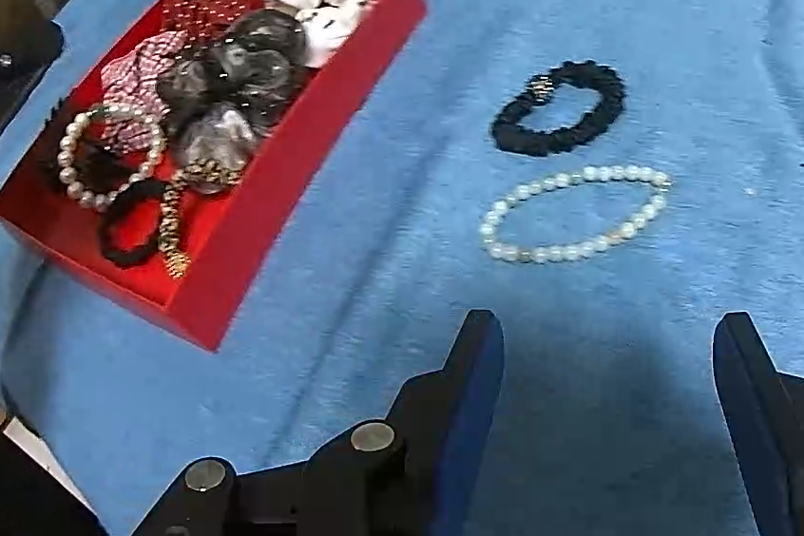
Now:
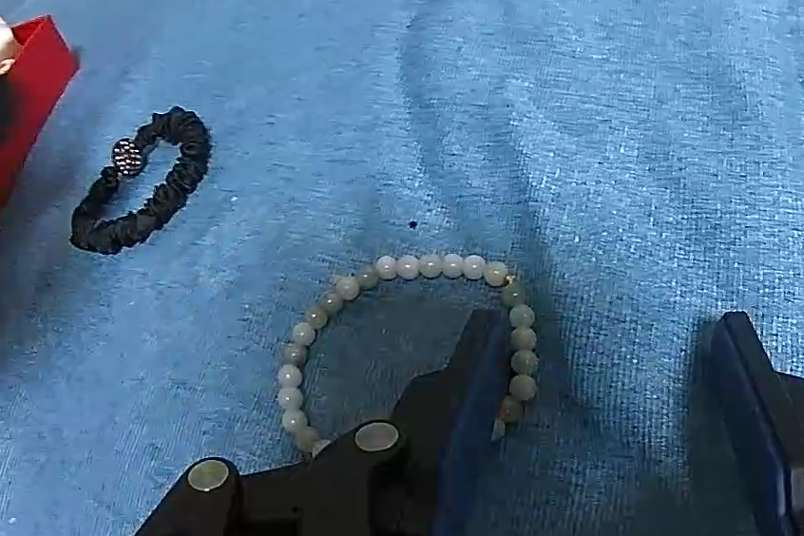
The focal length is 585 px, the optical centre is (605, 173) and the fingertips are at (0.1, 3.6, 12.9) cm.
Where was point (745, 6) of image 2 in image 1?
out of view
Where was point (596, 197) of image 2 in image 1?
out of view
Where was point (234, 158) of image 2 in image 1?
[647, 105]
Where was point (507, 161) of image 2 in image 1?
out of view
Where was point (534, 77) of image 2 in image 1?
out of view
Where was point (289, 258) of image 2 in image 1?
[717, 174]
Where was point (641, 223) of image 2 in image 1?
out of view
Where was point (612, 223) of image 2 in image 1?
out of view
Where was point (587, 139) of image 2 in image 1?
out of view
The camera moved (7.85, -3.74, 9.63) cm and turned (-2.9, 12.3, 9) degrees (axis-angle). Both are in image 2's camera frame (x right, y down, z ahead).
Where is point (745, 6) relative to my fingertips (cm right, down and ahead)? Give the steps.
Same point in image 1: out of view, so can't triangulate
Depth by eye ≈ 19.6 cm
Right of the camera ≈ 4.9 cm
Down from the camera ≈ -5.9 cm
From the fingertips = (right, down, depth) − fingertips = (4.9, -5.9, 19.6) − (0.1, 3.6, 12.9) = (4.8, -9.5, 6.7) cm
Between the fingers? no
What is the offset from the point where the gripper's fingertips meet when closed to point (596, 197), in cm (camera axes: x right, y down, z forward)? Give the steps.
Same point in image 1: out of view, so can't triangulate
Depth by eye ≈ 15.0 cm
Right of the camera = (x − centre x) × depth / focal length = (596 − 605) × 15.0 / 585 = -0.2 cm
Down from the camera = (y − centre y) × depth / focal length = (197 − 173) × 15.0 / 585 = 0.6 cm
From the fingertips = (right, down, depth) − fingertips = (-0.2, 0.6, 15.0) − (0.1, 3.6, 12.9) = (-0.3, -3.0, 2.1) cm
Between the fingers? no
